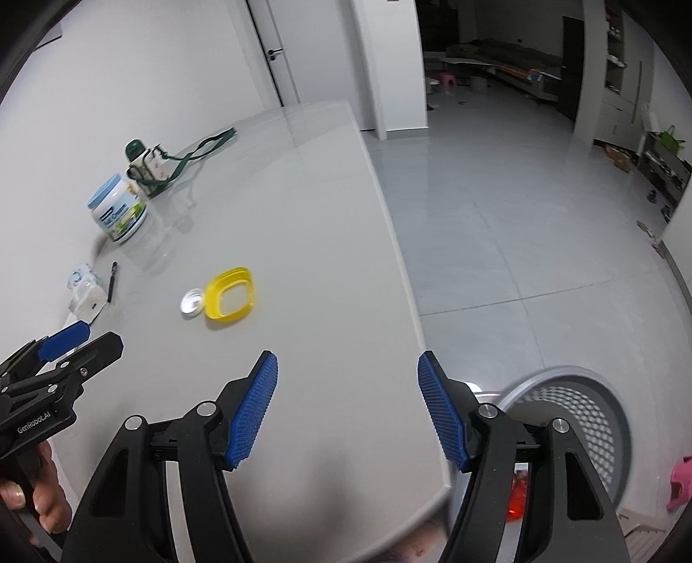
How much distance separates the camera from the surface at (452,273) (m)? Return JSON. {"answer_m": 1.150}
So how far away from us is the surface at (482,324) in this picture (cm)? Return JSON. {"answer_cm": 98.9}
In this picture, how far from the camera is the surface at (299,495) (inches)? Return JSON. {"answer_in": 7.4}
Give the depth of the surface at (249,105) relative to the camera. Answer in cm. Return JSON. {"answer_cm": 153.2}
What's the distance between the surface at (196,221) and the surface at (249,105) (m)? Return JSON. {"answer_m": 1.728}
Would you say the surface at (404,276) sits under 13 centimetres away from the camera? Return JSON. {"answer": false}
